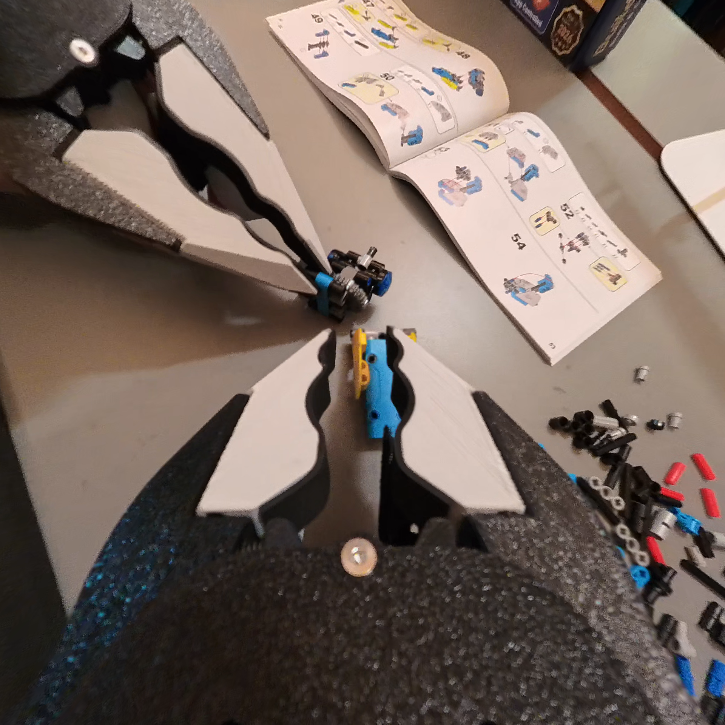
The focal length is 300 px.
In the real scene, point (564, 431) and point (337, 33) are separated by 0.366 meters, point to point.
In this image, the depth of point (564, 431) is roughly 0.191 meters.
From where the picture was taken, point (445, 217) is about 0.214 meters away.
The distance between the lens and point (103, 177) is 0.107 meters.
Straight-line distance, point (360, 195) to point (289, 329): 0.117 meters.
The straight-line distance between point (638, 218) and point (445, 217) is 0.169 meters.
